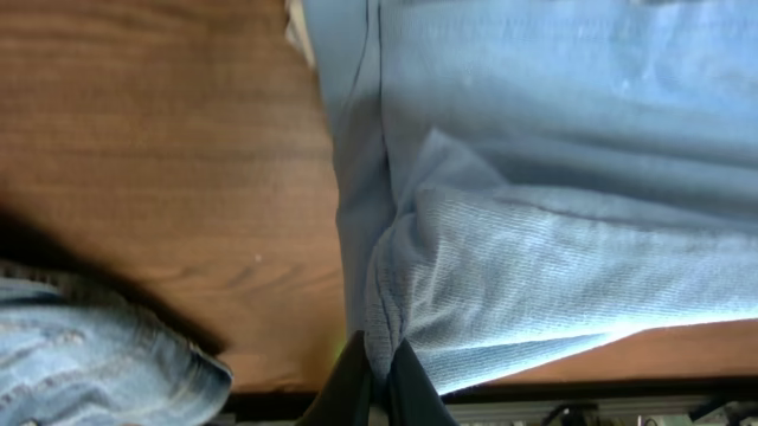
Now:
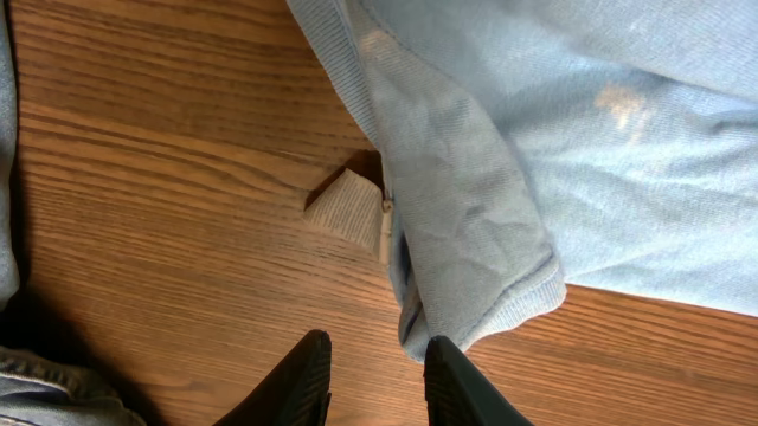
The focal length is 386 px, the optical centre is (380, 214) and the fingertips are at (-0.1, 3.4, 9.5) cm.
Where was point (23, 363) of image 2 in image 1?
[2, 268]
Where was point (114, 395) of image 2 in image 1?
[113, 293]
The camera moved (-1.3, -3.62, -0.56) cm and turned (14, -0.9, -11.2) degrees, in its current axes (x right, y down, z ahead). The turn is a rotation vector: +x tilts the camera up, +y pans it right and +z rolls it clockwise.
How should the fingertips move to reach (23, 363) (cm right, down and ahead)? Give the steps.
Same point in image 1: (2, 268)
Lens distortion: small
Corrected for the turn = (2, 268) rotated by (-14, 0.9, 11.2) degrees = (-14, 289)
Disparity in y = 289 − 363 = -74 px
Pixels from centre = 289 − 214 = 75 px
Depth = (focal length × move down − pixels from centre × move ahead) ÷ disparity = (386 × (-3.62) − 75 × (-0.56)) ÷ (-74) = (-1397.32 − (-42)) ÷ (-74) = -1355.32 ÷ (-74) = 18.3 cm
Right of the camera ≈ -17.1 cm
Down from the camera ≈ 7.2 cm
From the fingertips = (right, down, depth) − fingertips = (-17.1, 7.2, 18.3) − (-0.1, 3.4, 9.5) = (-17.0, 3.8, 8.8) cm
Is that point where the fingertips would close? no
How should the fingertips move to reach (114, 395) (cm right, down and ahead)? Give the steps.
Same point in image 1: (113, 293)
Lens distortion: small
Corrected for the turn = (113, 293) rotated by (-14, 0.9, 11.2) degrees = (84, 338)
Disparity in y = 338 − 395 = -57 px
Pixels from centre = 338 − 214 = 124 px
Depth = (focal length × move down − pixels from centre × move ahead) ÷ disparity = (386 × (-3.62) − 124 × (-0.56)) ÷ (-57) = (-1397.32 − (-69.44)) ÷ (-57) = -1327.88 ÷ (-57) = 23.3 cm
Right of the camera ≈ -16.3 cm
Down from the camera ≈ 11.1 cm
From the fingertips = (right, down, depth) − fingertips = (-16.3, 11.1, 23.3) − (-0.1, 3.4, 9.5) = (-16.2, 7.7, 13.8) cm
Is that point where the fingertips would close? no
